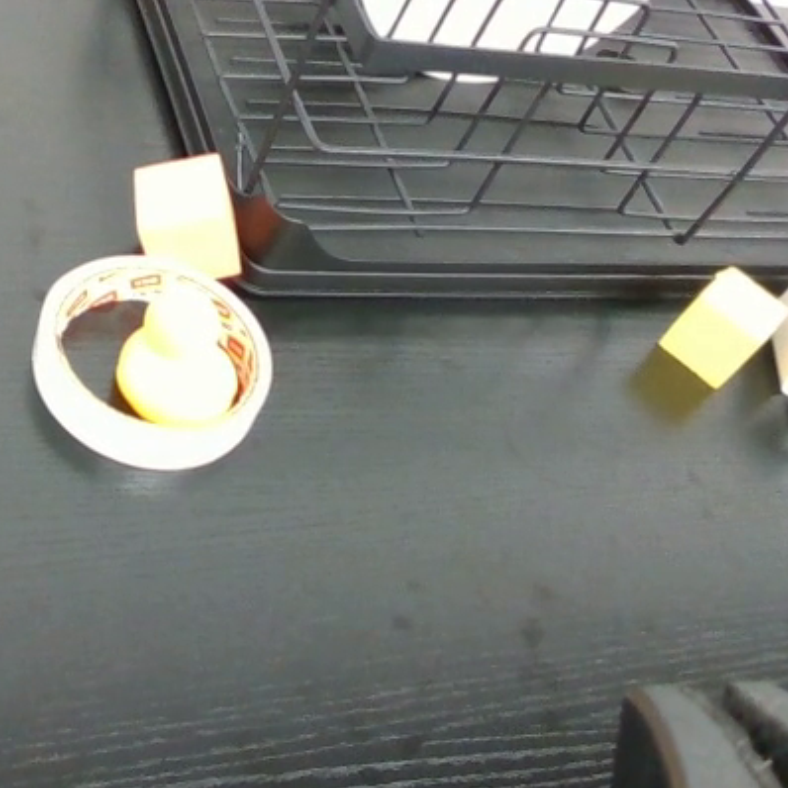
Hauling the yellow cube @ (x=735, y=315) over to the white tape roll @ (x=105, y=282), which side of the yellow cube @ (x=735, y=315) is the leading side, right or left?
left
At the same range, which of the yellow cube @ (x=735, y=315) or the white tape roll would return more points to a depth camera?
the white tape roll
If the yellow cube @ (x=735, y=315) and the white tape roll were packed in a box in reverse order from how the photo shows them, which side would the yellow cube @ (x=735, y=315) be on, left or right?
left
